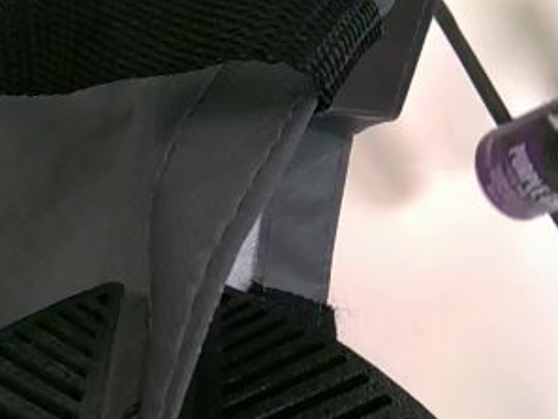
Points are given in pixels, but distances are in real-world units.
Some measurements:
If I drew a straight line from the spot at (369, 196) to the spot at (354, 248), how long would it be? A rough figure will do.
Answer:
The distance is about 4 cm.
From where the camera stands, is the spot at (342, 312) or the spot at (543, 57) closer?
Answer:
The spot at (342, 312) is nearer the lens.
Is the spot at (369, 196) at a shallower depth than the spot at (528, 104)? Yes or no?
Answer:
Yes.
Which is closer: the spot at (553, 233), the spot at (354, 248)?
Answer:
The spot at (354, 248) sits closer.
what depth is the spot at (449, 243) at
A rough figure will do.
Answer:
50 cm or so.
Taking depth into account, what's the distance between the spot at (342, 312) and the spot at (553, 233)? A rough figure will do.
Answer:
It's about 20 cm.
